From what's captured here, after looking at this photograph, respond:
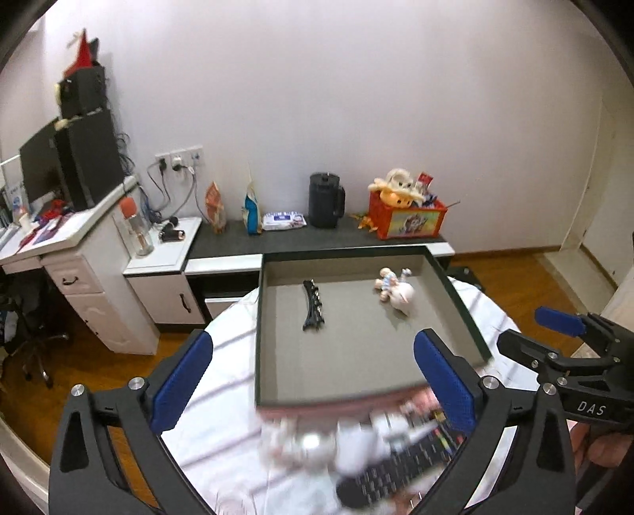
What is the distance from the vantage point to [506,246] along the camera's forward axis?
1.59m

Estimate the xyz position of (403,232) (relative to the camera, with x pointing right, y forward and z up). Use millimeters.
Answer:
(424, 1055, 127)

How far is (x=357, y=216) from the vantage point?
121.2 centimetres

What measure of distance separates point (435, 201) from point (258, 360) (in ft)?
3.66

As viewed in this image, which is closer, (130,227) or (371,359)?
(371,359)

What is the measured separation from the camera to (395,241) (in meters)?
1.05

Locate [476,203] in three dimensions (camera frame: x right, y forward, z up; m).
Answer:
(1.061, 1.280, 0.370)

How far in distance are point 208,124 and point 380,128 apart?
0.76 m

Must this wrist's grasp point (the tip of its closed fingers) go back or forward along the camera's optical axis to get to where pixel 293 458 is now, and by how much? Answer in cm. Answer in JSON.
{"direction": "forward", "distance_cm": 4.6}

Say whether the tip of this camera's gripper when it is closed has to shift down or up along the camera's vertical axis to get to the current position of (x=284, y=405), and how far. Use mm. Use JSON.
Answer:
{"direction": "down", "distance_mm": 104}

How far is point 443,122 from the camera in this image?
0.95 meters

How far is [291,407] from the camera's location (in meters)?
0.21

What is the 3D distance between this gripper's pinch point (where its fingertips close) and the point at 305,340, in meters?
0.20

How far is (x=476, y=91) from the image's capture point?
826 millimetres

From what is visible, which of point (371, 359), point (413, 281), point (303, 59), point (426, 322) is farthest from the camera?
point (303, 59)

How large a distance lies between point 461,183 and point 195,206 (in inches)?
57.87

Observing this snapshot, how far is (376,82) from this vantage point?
0.83 metres

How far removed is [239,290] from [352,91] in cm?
98.8

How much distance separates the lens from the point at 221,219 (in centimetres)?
106.5

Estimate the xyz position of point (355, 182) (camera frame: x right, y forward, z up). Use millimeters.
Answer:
(215, 1134, 379)

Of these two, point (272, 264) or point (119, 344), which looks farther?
point (119, 344)

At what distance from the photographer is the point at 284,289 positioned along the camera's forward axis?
15.37 inches

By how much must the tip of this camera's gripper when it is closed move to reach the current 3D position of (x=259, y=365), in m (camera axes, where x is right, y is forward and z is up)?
(-0.055, 0.111, -0.078)

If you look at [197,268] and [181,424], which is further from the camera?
[197,268]

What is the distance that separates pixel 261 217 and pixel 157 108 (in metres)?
0.75

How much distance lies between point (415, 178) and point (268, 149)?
74.8cm

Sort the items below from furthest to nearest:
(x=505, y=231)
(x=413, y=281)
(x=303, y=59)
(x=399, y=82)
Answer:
(x=505, y=231), (x=399, y=82), (x=303, y=59), (x=413, y=281)
